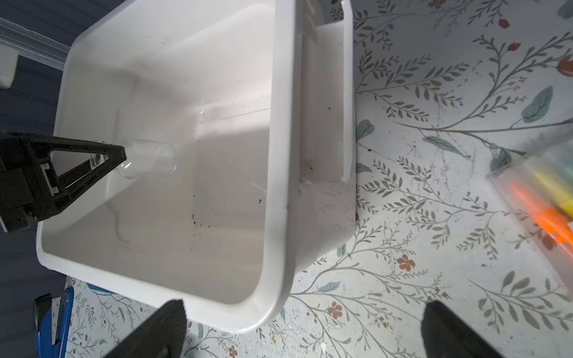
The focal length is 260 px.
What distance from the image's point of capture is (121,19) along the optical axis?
259 mm

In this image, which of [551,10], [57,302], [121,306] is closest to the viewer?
[551,10]

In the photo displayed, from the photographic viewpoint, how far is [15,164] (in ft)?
0.730

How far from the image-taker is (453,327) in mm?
79

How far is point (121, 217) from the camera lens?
355 millimetres

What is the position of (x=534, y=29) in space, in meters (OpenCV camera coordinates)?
(0.212, -0.120, 0.200)

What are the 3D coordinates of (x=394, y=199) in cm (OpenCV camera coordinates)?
(10.9, 1.9, 25.3)

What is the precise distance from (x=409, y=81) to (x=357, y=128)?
6.9 centimetres

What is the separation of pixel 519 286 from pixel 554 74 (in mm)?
162

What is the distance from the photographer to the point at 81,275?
230mm

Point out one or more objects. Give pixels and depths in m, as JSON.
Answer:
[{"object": "bottle", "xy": [148, 159], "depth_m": 0.333}]

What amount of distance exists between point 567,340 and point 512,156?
129 mm

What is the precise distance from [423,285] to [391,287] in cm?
2.9

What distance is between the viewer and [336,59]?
154 mm

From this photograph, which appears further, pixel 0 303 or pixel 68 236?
pixel 0 303

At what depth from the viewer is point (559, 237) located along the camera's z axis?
0.173m

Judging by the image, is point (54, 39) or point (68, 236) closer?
point (68, 236)

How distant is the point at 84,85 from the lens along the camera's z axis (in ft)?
1.080
